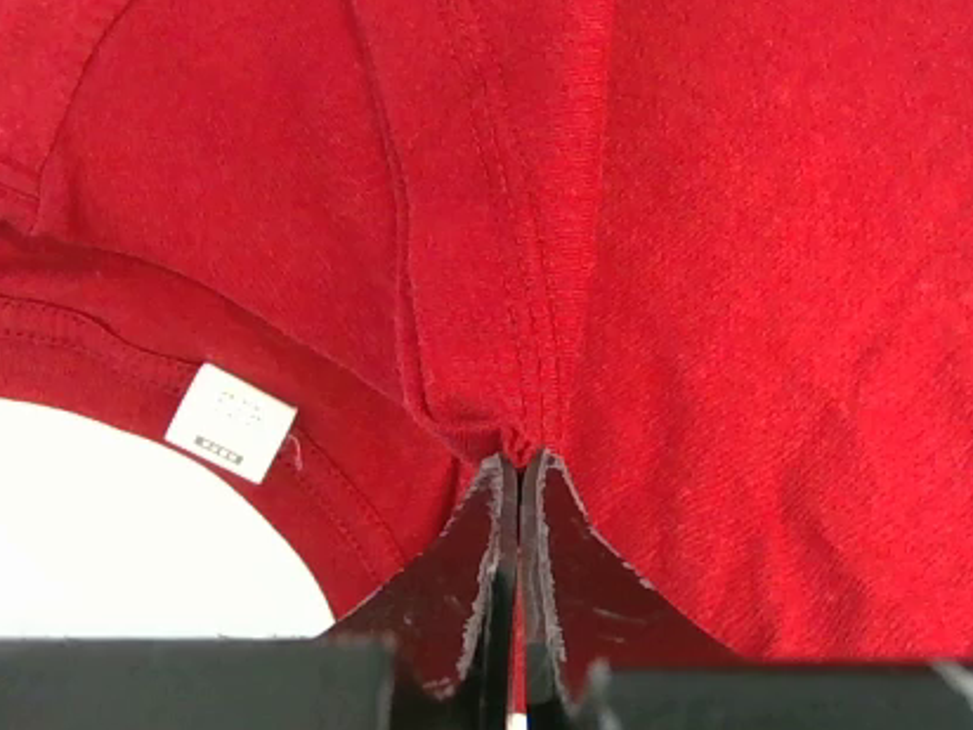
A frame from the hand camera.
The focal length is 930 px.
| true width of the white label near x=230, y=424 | 0.027 metres. |
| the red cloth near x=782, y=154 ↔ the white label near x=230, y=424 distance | 0.151 metres. |
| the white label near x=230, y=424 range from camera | 0.231 metres. |
